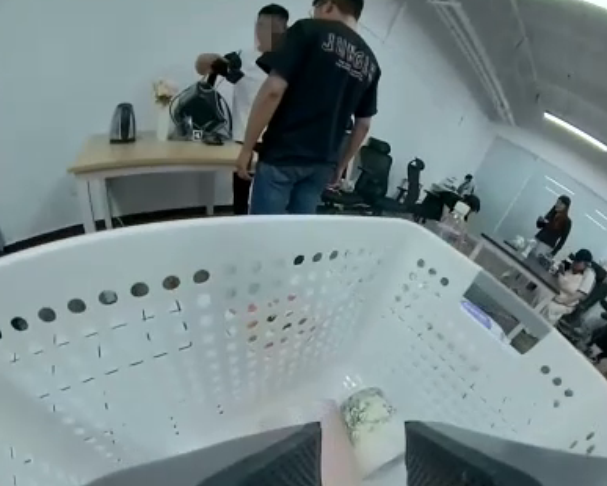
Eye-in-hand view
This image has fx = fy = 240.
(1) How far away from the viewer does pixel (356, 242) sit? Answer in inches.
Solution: 7.5 inches
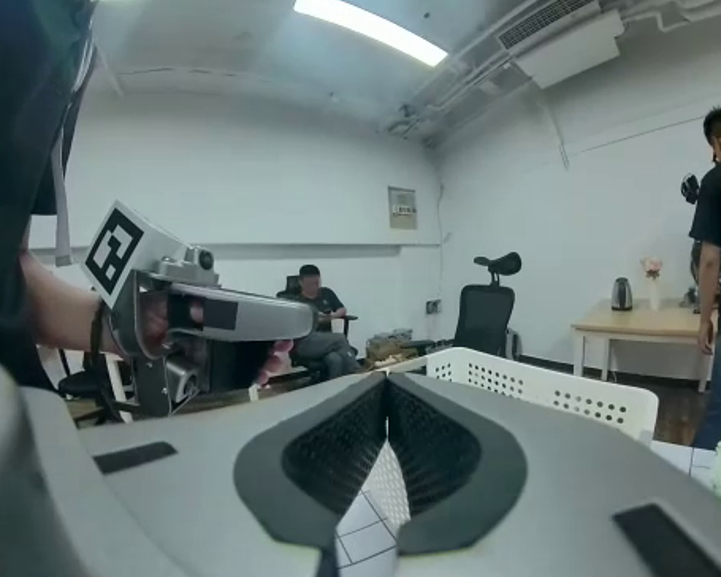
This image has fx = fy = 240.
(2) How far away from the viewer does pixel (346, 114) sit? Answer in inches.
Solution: 104.0 inches
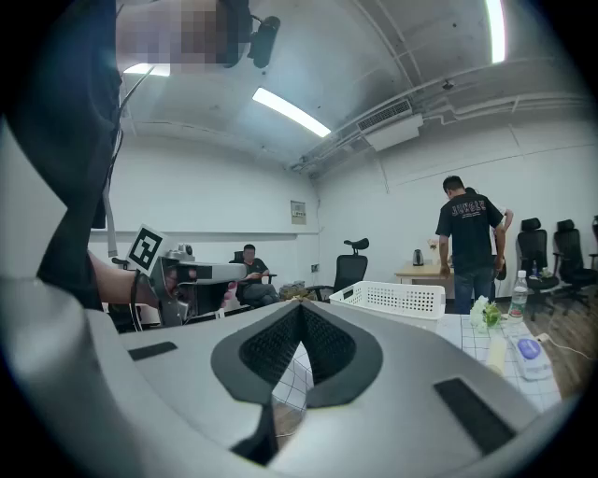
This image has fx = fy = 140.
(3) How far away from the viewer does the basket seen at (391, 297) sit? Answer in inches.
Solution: 20.1 inches
